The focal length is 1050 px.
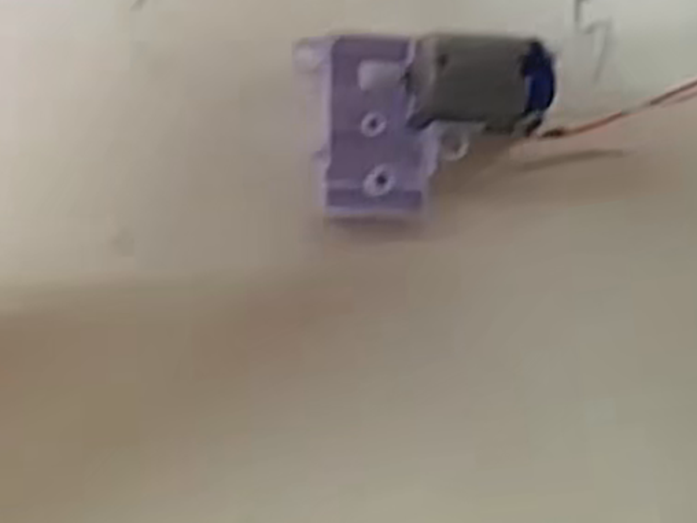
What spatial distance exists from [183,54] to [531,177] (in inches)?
2.99

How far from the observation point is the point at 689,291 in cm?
22.3

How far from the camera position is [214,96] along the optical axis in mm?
213

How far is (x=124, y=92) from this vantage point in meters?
0.21

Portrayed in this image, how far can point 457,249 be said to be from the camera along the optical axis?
0.22 metres

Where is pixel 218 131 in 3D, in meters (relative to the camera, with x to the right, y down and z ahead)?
(-0.026, -0.026, 0.214)

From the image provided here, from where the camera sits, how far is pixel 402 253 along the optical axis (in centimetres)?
22.0

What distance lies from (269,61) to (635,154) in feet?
0.26

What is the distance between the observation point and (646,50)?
230 mm

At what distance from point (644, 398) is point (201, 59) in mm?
116

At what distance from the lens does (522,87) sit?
0.670 feet

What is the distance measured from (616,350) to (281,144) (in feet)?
0.27

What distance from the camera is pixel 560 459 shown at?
22.0 cm

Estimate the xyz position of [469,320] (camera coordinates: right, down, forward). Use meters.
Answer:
(0.025, 0.012, 0.221)

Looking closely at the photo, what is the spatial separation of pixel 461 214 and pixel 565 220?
0.85 inches

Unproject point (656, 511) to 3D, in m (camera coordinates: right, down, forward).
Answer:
(0.065, 0.053, 0.222)

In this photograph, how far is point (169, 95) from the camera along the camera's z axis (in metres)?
0.21
